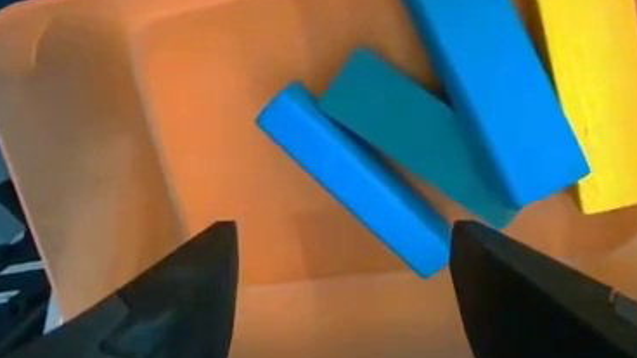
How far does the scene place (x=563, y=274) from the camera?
81mm

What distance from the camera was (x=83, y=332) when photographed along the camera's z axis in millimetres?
63

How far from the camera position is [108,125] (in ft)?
0.629

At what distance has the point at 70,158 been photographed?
169mm

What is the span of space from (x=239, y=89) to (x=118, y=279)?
0.077 metres

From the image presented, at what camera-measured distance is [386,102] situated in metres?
0.172

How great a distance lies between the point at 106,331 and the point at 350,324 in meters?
0.169

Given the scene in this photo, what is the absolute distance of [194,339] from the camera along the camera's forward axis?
0.075 metres

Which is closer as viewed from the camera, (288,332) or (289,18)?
(289,18)

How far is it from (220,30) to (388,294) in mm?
116

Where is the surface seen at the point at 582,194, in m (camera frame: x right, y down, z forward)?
(0.081, 0.005, 0.175)

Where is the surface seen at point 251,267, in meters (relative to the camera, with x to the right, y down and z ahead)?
(-0.027, 0.035, 0.224)

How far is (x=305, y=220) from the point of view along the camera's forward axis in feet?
0.697

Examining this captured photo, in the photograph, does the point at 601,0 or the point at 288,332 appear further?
the point at 288,332

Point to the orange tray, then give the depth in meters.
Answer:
[182,85], 0.203 meters

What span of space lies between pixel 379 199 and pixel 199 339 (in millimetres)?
107

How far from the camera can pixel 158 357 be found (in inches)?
2.47

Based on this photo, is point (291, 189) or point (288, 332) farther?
point (288, 332)
